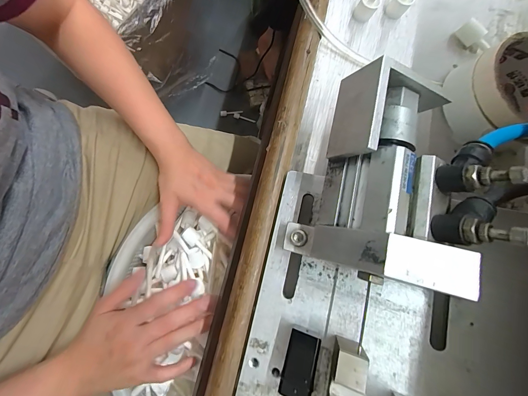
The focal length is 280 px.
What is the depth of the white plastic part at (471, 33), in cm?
27.3
